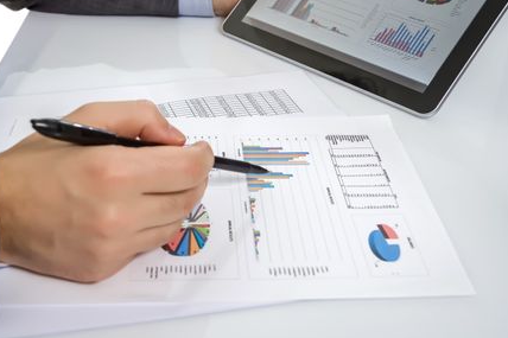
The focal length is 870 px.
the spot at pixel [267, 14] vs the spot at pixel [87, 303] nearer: the spot at pixel [87, 303]
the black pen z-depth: 50.6 centimeters
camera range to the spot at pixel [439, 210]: 56.9 centimeters
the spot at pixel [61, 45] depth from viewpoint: 72.3 centimeters
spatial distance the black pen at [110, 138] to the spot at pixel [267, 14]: 27.4 centimeters
